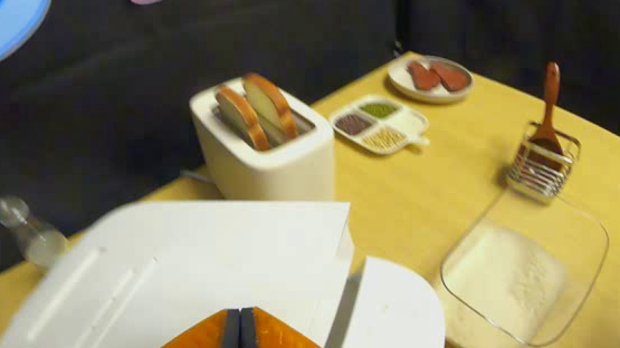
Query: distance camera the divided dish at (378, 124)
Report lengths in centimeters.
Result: approximately 67.3 centimeters
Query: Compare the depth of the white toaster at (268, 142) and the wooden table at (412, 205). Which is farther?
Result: the wooden table
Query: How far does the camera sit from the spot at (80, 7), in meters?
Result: approximately 0.378 meters
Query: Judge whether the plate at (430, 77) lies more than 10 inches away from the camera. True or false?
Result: true
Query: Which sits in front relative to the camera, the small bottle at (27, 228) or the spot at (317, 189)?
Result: the small bottle at (27, 228)
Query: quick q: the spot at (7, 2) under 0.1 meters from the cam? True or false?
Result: false
